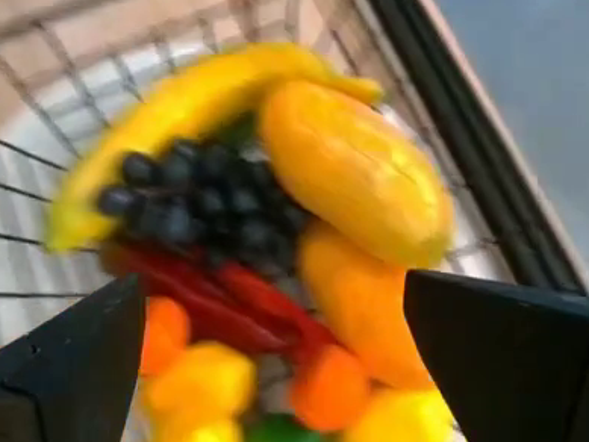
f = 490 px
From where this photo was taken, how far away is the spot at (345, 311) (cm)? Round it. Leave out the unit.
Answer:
25
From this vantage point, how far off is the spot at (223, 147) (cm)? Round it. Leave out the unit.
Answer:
26
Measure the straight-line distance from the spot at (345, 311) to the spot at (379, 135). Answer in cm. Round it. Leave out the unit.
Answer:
9
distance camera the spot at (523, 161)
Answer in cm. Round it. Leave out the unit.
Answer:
35
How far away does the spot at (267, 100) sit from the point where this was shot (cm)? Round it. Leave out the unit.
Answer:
25
